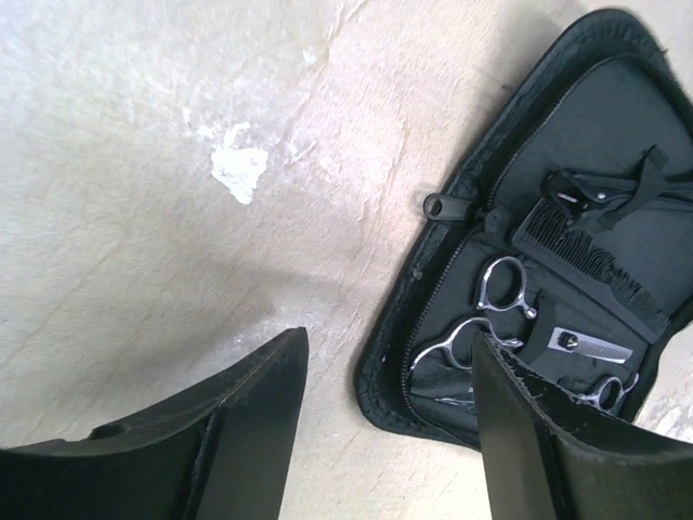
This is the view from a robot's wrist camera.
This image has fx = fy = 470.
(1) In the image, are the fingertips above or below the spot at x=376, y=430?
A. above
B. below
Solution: A
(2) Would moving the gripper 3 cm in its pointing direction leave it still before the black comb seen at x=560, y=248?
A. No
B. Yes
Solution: B
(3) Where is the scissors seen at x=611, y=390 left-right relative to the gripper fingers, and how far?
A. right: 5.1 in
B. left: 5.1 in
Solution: A
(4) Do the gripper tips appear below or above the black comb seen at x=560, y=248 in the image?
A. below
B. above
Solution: A
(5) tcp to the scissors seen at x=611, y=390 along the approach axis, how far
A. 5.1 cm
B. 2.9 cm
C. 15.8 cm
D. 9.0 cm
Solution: A
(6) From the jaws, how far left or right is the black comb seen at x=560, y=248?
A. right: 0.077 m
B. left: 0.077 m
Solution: A
